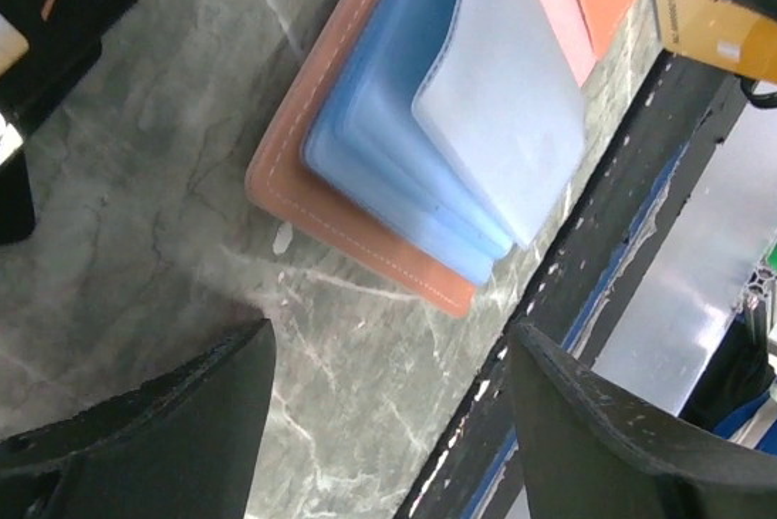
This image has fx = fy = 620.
Question: Say whether the card holder seen at column 287, row 189 is less than 2.2 centimetres from the pincer tips. Reply YES or NO.
Answer: NO

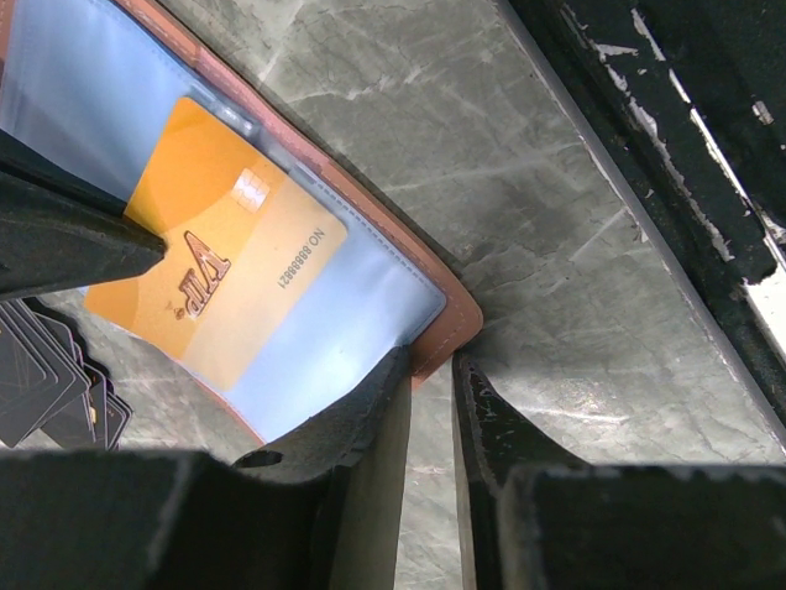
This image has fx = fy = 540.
Question: Say whether the card holder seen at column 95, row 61 is less than 9 centimetres from the pincer tips. Reply YES or NO.
Answer: NO

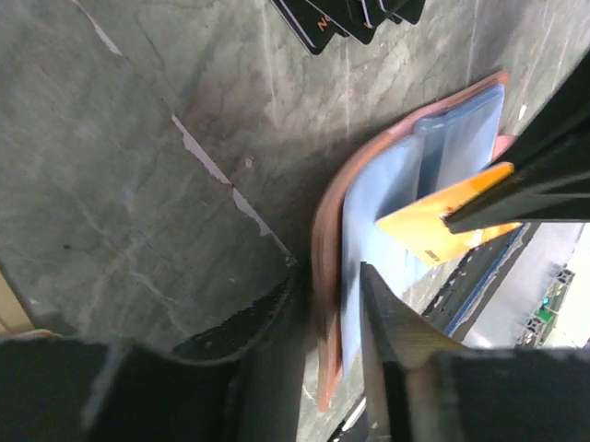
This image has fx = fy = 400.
Question: Say whether the orange credit card is less than 10 centimetres from the pincer tips. Reply YES or NO.
Answer: YES

